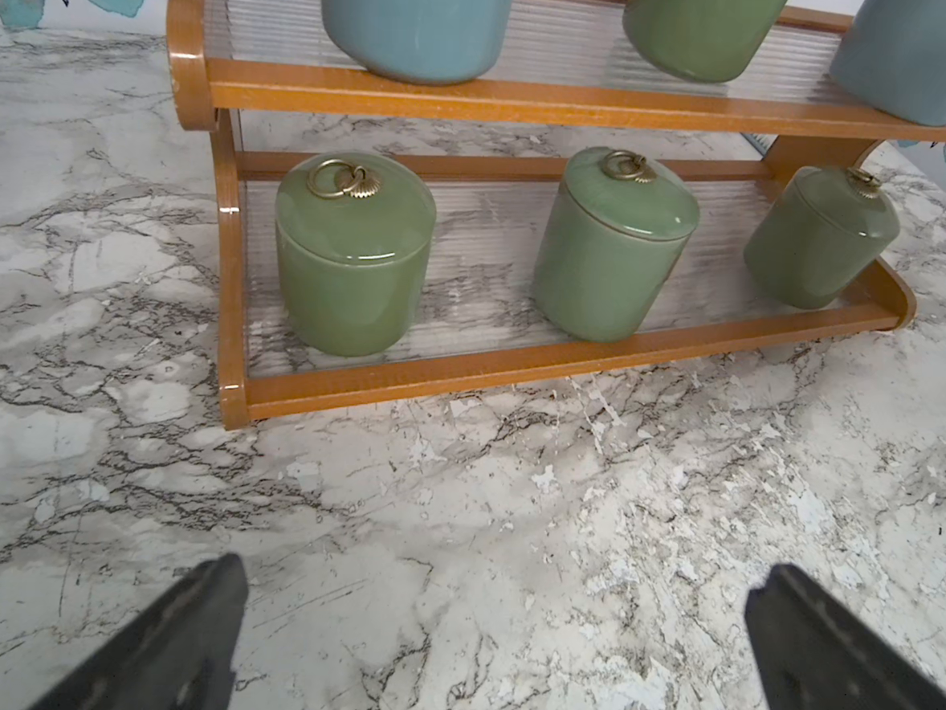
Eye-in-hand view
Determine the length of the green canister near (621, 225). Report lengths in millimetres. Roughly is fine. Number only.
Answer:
105
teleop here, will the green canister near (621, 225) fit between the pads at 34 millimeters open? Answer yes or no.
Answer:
no
